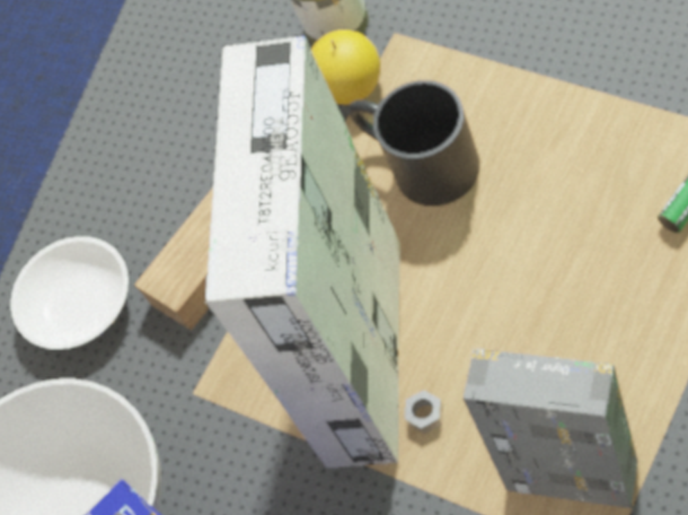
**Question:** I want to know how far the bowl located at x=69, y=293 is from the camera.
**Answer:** Approx. 1.31 meters.

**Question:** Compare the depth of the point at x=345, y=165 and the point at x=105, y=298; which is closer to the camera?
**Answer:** The point at x=345, y=165.

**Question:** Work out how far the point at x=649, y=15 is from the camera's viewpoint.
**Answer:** Approx. 1.30 meters.

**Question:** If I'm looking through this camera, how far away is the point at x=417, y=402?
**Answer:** Approx. 1.18 meters.

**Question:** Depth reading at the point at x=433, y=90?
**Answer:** Approx. 1.24 meters.

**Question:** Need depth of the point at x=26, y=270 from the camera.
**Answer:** Approx. 1.31 meters.

